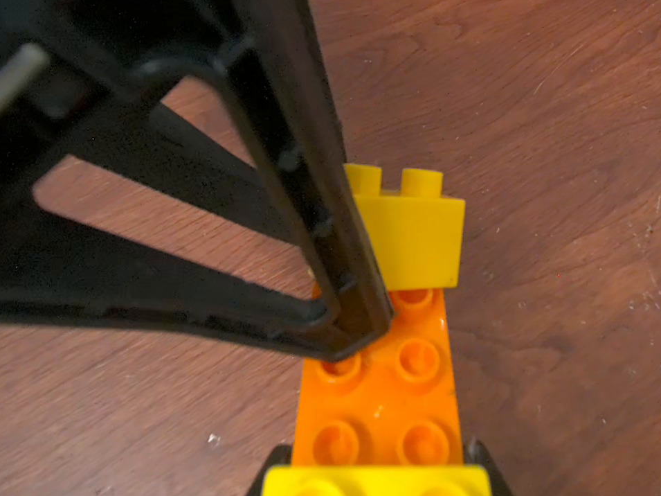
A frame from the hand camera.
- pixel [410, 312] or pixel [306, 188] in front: Pixel [306, 188].
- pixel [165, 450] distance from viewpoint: 15.6cm.
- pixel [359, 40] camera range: 26.9cm.
